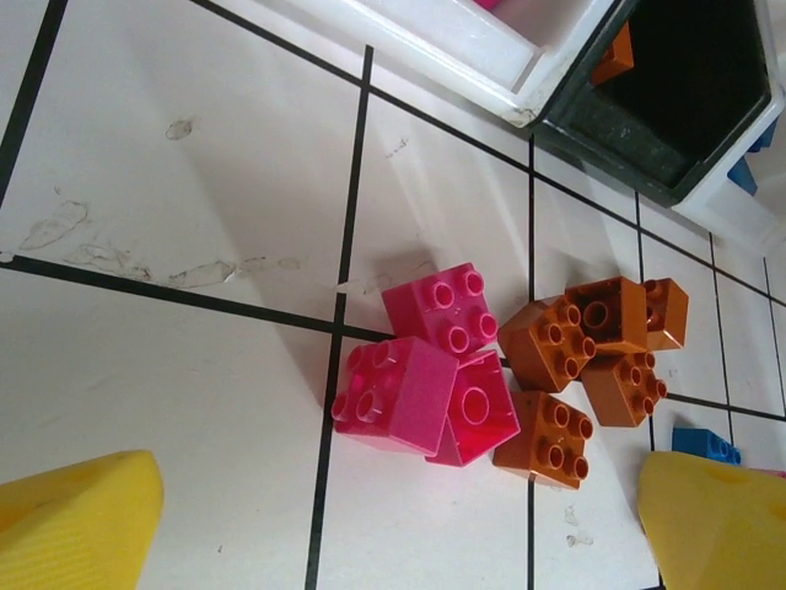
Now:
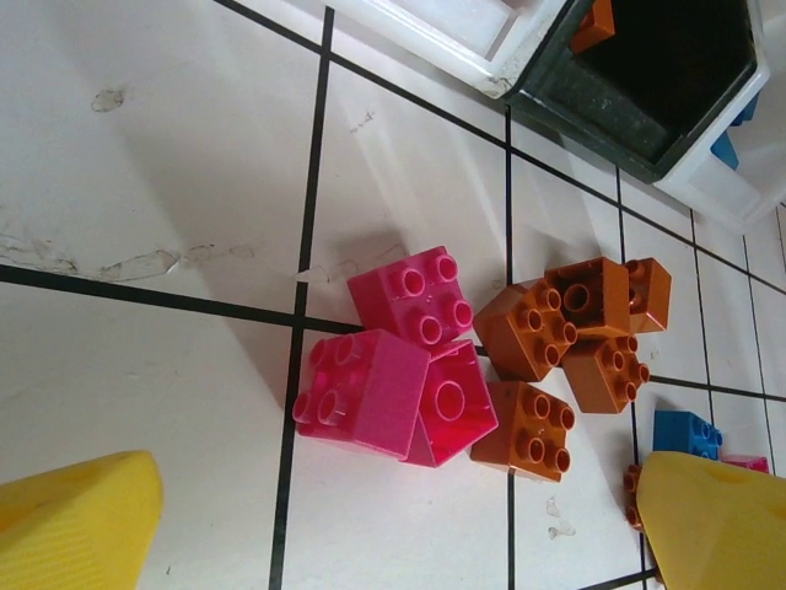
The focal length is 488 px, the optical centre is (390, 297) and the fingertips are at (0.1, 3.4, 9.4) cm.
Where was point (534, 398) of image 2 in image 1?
[554, 408]
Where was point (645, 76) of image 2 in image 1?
[663, 106]
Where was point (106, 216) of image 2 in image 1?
[175, 230]
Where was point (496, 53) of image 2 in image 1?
[522, 86]
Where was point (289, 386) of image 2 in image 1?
[328, 388]
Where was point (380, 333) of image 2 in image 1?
[413, 340]
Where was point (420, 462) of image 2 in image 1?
[447, 462]
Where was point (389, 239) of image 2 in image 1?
[420, 256]
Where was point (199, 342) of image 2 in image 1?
[251, 344]
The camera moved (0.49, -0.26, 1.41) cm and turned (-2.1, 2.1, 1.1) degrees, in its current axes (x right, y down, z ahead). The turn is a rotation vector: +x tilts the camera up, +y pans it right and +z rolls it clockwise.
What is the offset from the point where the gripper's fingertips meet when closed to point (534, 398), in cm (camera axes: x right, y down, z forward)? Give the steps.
Match in image 1: (554, 408)
Lens distortion: small, but the parallax is too slight for a reliable depth
Estimated depth ≈ 17.8 cm
Right of the camera = (x - centre x) * depth / focal length = (534 - 390) * 17.8 / 488 = 5.3 cm
Down from the camera = (y - centre y) * depth / focal length = (398 - 297) * 17.8 / 488 = 3.7 cm
Offset = (right, down, depth) - fingertips = (5.3, 3.7, 17.8) - (0.1, 3.4, 9.4) = (5.2, 0.3, 8.4) cm
Is that point where the fingertips would close? no
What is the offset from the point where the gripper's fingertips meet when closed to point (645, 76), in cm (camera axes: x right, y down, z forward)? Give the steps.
Match in image 1: (663, 106)
Lens distortion: small
Without the rotation = (663, 106) rotated by (2.1, -2.1, -1.1) degrees = (640, 84)
Parallax in y = 84 - 76 = 8 px, too small to triangulate
Estimated depth ≈ 26.3 cm
Right of the camera ≈ 13.9 cm
Down from the camera ≈ -12.1 cm
Offset = (right, down, depth) - fingertips = (13.9, -12.1, 26.3) - (0.1, 3.4, 9.4) = (13.8, -15.5, 16.9) cm
Is that point where the fingertips would close? no
